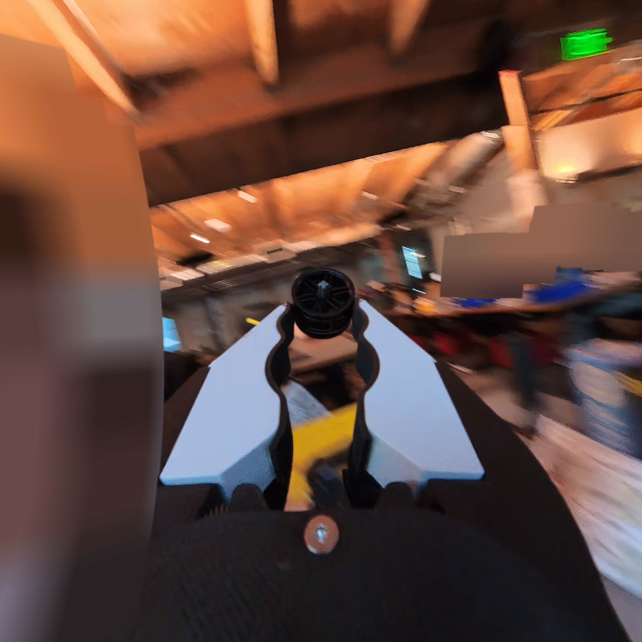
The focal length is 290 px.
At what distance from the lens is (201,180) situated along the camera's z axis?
11.813 feet

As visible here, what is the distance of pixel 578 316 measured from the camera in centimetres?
213.4

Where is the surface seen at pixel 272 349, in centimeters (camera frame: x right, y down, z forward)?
(-1.6, 1.0, 10.1)

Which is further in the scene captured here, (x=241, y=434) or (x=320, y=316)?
(x=320, y=316)

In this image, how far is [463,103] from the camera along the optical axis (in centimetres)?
321.1

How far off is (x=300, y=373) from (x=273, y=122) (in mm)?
2689

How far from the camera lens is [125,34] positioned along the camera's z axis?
7.425 feet

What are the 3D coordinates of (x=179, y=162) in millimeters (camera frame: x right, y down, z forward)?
(-1520, -1684, 3259)

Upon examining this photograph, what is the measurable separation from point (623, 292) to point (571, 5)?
9.438ft

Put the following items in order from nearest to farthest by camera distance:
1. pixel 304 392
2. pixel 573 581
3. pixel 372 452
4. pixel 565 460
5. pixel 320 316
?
pixel 573 581
pixel 372 452
pixel 320 316
pixel 565 460
pixel 304 392

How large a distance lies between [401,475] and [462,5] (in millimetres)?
3923

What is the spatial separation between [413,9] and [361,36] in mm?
603

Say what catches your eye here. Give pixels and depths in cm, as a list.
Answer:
- small black wheel [322,307]: 13.7 cm

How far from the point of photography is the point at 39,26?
2066mm

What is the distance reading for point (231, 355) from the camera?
0.098 metres

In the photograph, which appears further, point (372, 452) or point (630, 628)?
point (630, 628)

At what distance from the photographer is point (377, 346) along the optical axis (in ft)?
0.333

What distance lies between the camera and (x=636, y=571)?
28.2 centimetres
